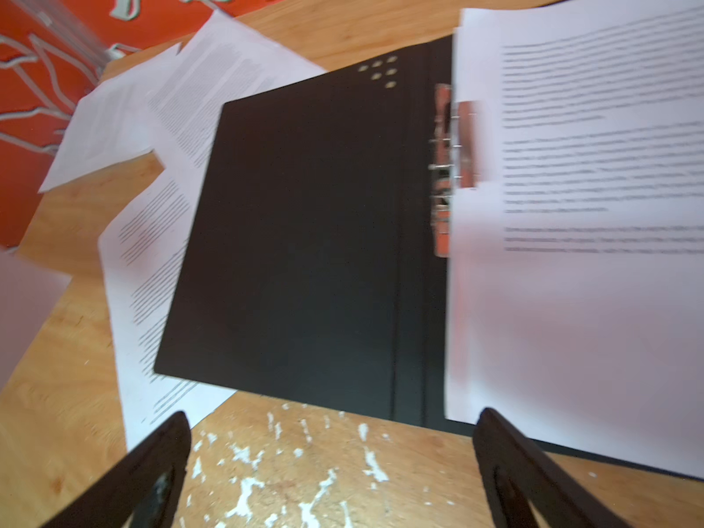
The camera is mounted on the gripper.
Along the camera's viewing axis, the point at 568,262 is 189 millimetres out.
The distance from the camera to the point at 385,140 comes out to 264 millimetres.
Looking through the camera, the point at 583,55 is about 224 millimetres away.
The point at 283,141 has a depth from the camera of 310 millimetres.
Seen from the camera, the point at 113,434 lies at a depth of 276 millimetres.
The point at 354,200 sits 257 millimetres from the camera.
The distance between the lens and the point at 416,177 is 242 millimetres.
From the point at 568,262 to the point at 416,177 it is 116 millimetres.
